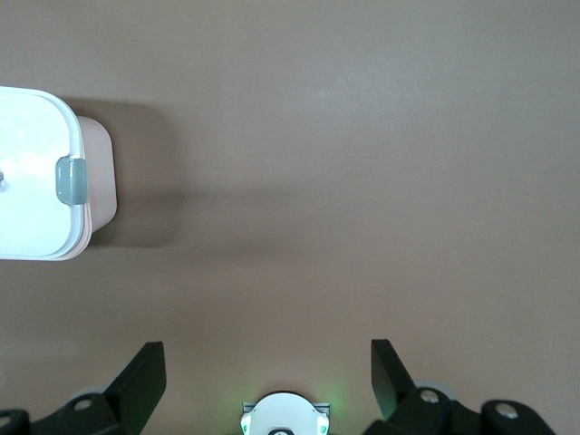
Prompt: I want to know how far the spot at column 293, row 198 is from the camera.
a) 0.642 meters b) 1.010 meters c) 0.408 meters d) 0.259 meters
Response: a

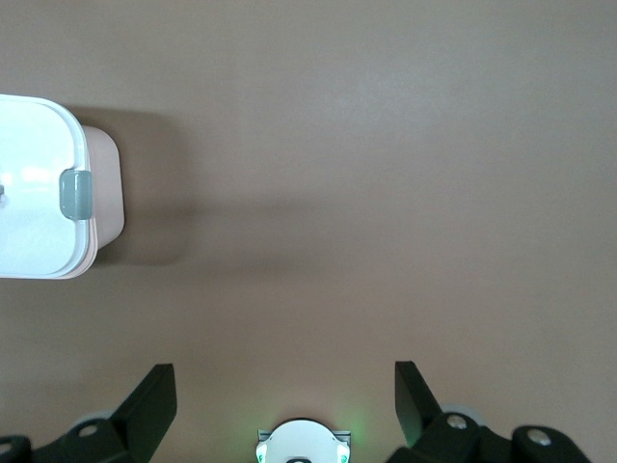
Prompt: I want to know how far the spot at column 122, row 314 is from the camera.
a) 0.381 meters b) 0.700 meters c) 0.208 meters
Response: b

